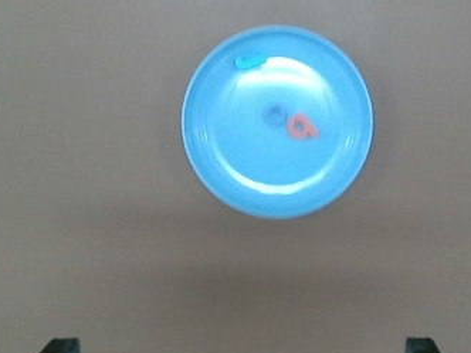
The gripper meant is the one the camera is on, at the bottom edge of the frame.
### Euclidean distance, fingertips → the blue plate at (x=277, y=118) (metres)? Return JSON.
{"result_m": 0.433}

